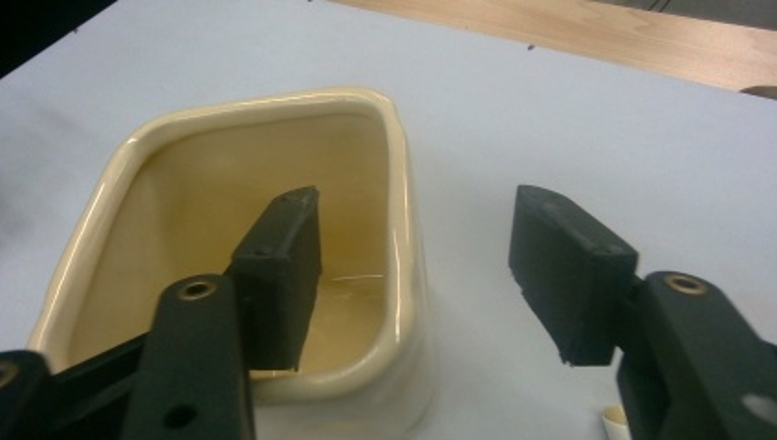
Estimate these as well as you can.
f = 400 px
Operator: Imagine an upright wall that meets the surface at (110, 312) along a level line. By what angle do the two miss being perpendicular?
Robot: 89 degrees
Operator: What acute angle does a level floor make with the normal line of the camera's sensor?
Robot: 57 degrees
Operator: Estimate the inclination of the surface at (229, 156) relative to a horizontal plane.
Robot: 80 degrees
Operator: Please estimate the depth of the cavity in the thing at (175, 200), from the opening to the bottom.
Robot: 10.9 cm
